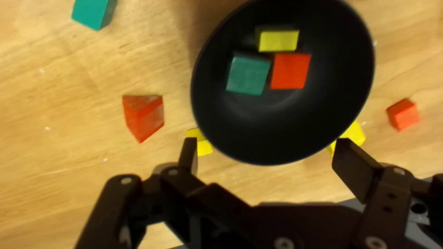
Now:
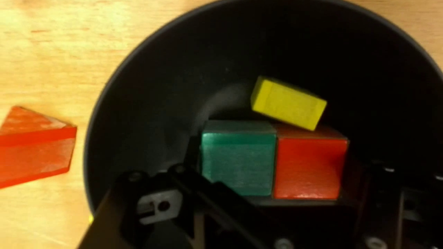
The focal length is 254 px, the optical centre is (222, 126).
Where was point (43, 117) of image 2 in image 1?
[142, 97]
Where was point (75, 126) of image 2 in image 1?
[161, 96]
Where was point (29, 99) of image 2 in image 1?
[129, 89]
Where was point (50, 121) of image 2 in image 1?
[148, 98]
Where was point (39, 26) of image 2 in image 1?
[123, 42]
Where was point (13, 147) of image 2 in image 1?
[143, 116]
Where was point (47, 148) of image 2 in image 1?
[154, 112]
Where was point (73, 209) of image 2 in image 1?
[173, 146]
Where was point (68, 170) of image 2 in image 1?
[163, 124]
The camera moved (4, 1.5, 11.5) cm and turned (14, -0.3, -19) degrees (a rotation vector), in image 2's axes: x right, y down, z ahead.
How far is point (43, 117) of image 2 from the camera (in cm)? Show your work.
In image 1: (142, 97)
Lens distortion: small
Without the rotation = (142, 97) rotated by (-14, 0.3, 19) degrees = (148, 134)
Shift in x = 148 - 43 = 105 px
Pixels from centre = 148 - 222 = -74 px
Depth = (focal length * move right - pixels from centre * move ahead) / shift = (254 * 4 - (-74) * 11.5) / 105 = (1016 - (-851)) / 105 = 1867 / 105 = 17.8 cm
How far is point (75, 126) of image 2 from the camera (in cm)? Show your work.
In image 1: (161, 96)
Lens distortion: small
Without the rotation = (161, 96) rotated by (-14, 0.3, 19) degrees = (166, 139)
Shift in x = 166 - 75 = 91 px
Pixels from centre = 166 - 222 = -56 px
Depth = (focal length * move right - pixels from centre * move ahead) / shift = (254 * 4 - (-56) * 11.5) / 91 = (1016 - (-644)) / 91 = 1660 / 91 = 18.2 cm
